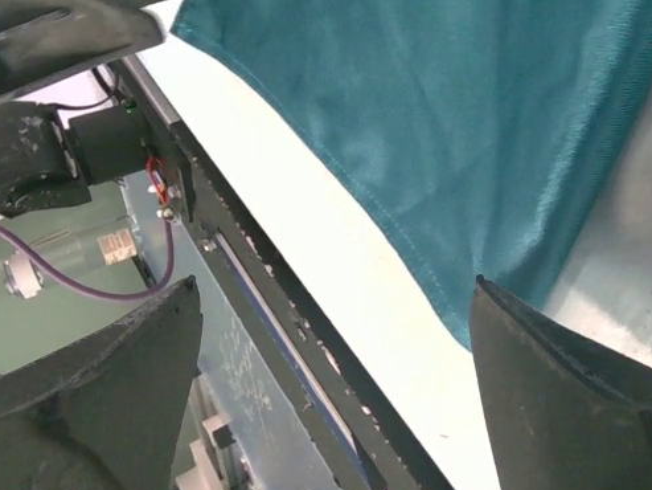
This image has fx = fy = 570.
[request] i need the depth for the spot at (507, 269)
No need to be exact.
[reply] 16 centimetres.
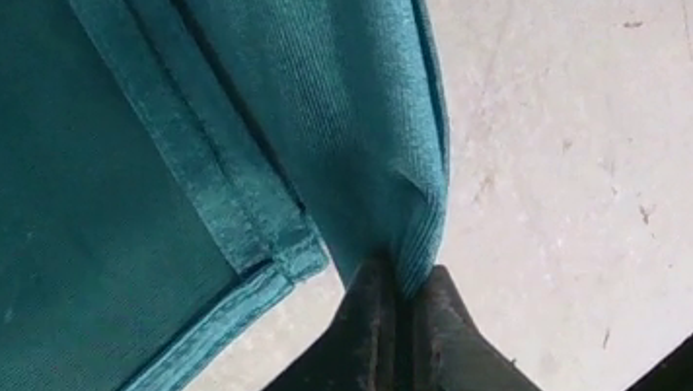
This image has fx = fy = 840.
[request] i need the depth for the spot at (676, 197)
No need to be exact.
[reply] 24 centimetres.
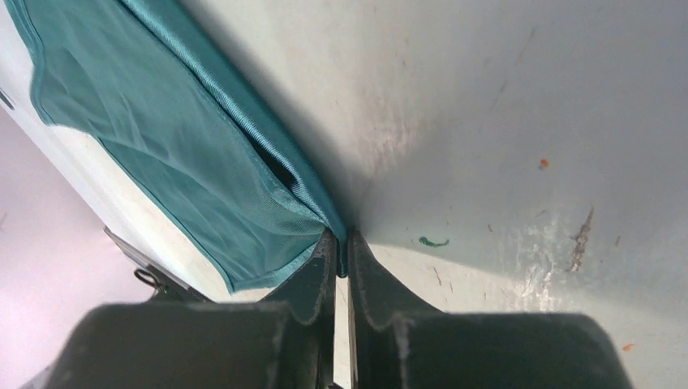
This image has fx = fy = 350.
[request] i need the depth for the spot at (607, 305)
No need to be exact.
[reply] 10 centimetres.
